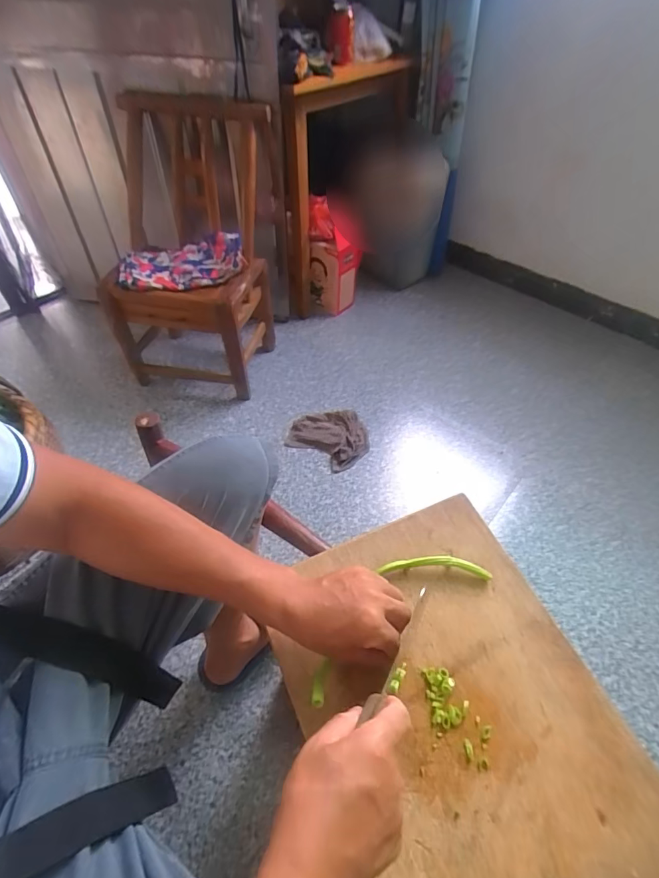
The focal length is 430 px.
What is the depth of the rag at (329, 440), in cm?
112.2
